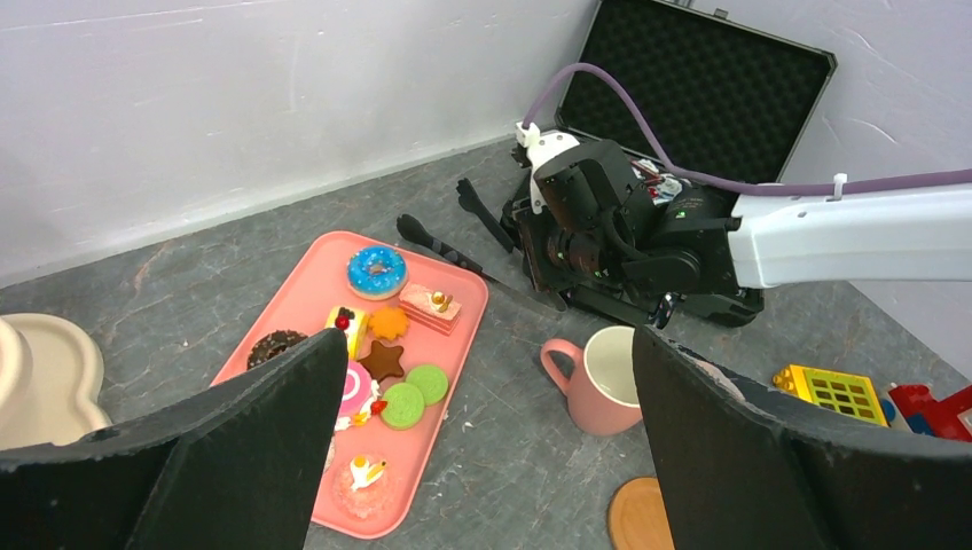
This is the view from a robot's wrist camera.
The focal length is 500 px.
(1) With image rows numbered from the top starting at zero, is the row number of the blue donut larger than that of the pink swirl pastry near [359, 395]?
Solution: no
(2) If the picture were flipped upside down, would the blue donut be above the pink swirl pastry?
Solution: no
